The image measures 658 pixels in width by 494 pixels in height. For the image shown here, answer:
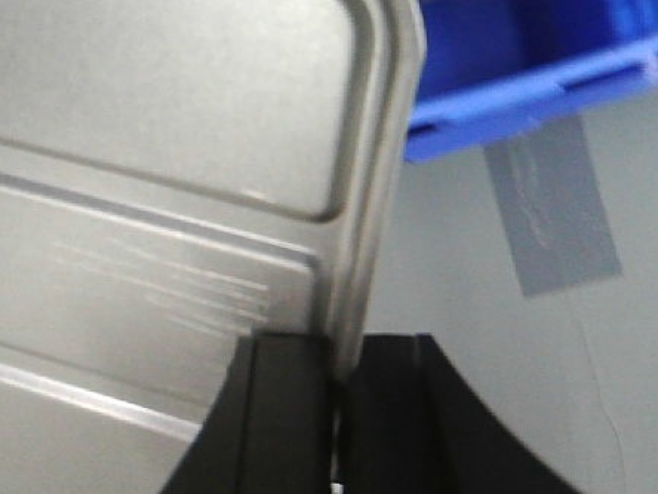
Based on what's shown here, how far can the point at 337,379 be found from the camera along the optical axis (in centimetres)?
10.9

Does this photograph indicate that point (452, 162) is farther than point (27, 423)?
Yes

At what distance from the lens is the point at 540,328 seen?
3.141ft

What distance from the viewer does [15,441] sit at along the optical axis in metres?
0.16

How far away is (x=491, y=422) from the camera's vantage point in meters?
0.09

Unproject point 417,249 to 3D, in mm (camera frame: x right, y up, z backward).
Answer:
(126, -4, -1046)

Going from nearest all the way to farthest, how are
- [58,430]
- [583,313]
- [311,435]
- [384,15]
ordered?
[311,435] → [384,15] → [58,430] → [583,313]

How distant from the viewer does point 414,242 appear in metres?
1.04

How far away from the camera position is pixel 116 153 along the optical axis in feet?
0.44

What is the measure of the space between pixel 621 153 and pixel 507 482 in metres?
0.97

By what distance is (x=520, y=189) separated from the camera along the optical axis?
39.79 inches

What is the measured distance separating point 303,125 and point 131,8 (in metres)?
0.04

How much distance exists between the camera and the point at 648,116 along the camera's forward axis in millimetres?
961

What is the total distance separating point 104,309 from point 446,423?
0.262 feet

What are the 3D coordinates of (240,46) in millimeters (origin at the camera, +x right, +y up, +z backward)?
(-15, 35, -125)

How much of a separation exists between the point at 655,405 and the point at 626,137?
344 millimetres

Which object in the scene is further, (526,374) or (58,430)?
(526,374)

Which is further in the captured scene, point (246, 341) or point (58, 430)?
point (58, 430)

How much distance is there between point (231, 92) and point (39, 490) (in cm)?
9.6

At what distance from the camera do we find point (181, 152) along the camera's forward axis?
0.13m

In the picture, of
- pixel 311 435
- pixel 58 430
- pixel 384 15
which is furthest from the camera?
pixel 58 430

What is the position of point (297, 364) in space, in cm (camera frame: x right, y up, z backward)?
(-0.5, -1.7, -10.6)

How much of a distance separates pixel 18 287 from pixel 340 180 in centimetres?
7.0
